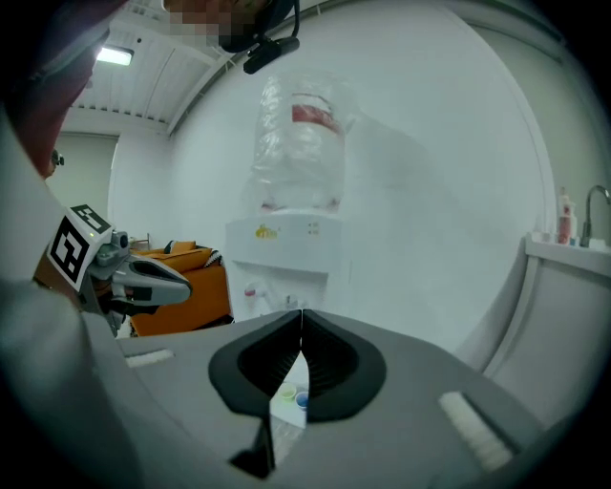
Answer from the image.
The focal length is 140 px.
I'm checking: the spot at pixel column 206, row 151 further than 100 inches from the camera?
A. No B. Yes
A.
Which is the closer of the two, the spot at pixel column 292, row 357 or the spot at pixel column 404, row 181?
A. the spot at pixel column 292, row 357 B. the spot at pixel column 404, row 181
A.
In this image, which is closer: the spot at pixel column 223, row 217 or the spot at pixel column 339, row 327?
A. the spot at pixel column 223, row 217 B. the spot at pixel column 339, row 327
B.
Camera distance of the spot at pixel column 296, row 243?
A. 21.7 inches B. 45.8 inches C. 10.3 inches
C.
